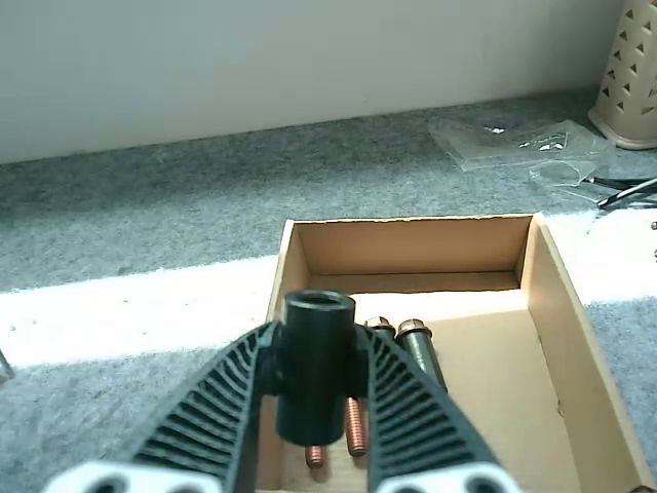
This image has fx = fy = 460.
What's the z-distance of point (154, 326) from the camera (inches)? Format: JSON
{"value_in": 11.7}

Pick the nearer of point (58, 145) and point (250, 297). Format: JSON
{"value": "point (250, 297)"}

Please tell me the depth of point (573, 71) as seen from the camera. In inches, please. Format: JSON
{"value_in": 18.3}

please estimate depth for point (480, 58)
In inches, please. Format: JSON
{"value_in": 17.5}

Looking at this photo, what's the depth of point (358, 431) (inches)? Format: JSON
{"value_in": 8.9}

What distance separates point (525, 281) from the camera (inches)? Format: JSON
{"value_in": 11.3}

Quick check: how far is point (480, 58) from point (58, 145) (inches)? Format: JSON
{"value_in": 16.4}

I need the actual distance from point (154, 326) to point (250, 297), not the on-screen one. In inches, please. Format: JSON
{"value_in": 2.5}

